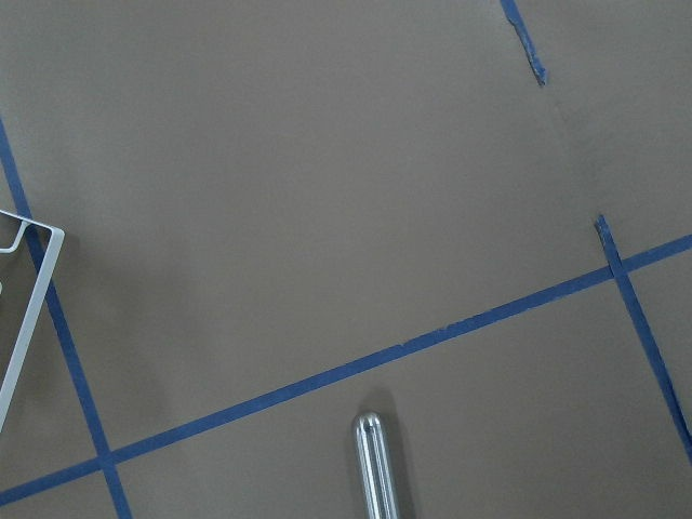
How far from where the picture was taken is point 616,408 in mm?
359

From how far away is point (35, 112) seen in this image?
38.9 centimetres

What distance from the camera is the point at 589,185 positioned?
0.370 metres

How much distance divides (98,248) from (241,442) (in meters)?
0.181

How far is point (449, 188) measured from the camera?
373 mm

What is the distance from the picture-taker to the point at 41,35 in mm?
393

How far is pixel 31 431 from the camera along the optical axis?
14.73 inches

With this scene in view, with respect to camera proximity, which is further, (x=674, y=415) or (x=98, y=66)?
(x=98, y=66)

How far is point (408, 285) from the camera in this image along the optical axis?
0.370 metres

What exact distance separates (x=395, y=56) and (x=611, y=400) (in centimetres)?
29.8

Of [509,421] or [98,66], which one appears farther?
[98,66]

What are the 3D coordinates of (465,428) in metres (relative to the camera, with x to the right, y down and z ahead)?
(0.086, 0.120, 0.362)

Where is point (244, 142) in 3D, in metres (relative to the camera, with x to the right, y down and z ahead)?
(-0.077, -0.091, 0.381)

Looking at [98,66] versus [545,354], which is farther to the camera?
[98,66]

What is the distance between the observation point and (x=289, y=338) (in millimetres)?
371

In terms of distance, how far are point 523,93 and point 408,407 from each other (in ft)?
0.812

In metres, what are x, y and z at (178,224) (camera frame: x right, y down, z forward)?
(-0.126, -0.029, 0.379)

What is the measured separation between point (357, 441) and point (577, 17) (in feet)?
1.158

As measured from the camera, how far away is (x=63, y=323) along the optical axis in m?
0.378

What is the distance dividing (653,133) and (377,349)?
259 millimetres

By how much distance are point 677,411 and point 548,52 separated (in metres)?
0.278
